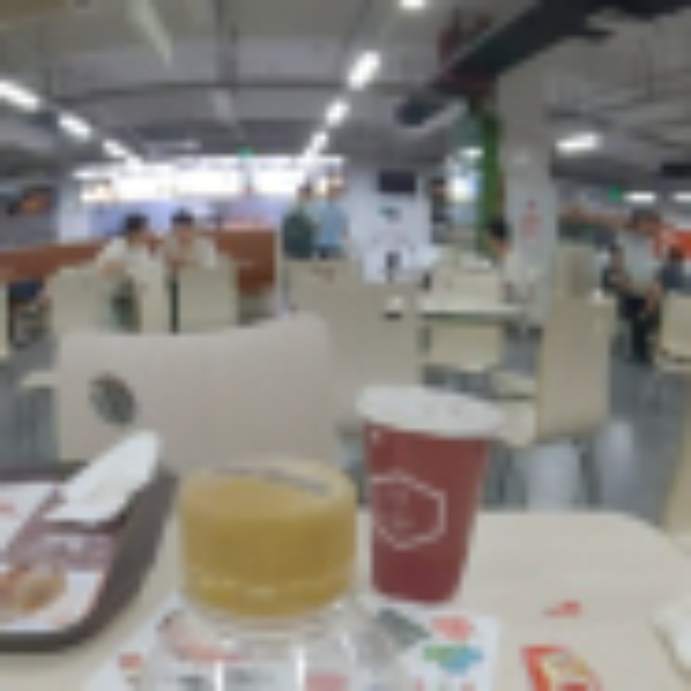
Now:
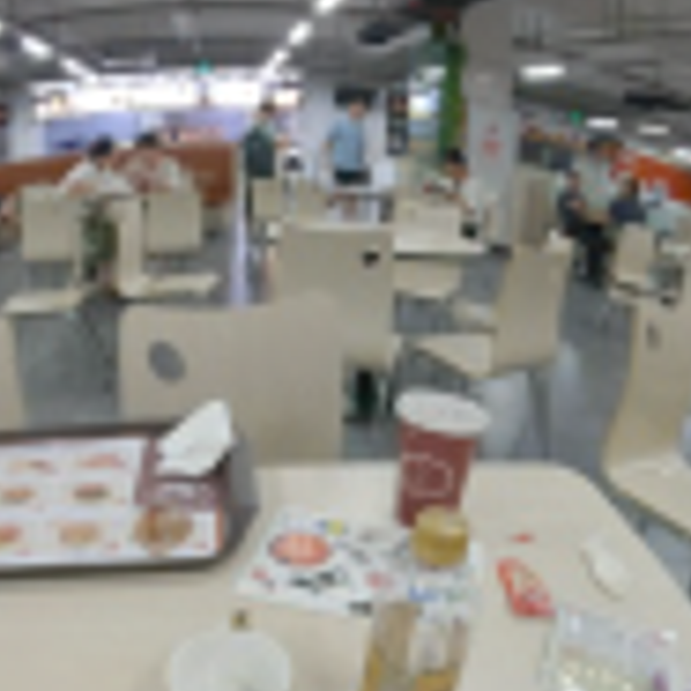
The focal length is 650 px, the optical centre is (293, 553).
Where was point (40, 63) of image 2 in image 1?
[83, 145]
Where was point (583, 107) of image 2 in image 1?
[620, 182]
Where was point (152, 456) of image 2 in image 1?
[50, 502]
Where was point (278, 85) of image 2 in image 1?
[321, 171]
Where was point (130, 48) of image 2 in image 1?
[171, 131]
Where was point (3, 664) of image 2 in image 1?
out of view
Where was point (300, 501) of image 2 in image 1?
hidden
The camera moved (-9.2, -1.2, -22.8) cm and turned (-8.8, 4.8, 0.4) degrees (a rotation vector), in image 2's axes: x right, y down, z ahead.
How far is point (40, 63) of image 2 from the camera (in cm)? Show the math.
Match in image 1: (83, 145)
Lens distortion: too large to triangulate
Estimated depth ≈ 548.6 cm
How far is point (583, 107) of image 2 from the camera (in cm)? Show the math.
Match in image 1: (620, 182)
Lens distortion: too large to triangulate
Estimated depth ≈ 621.5 cm
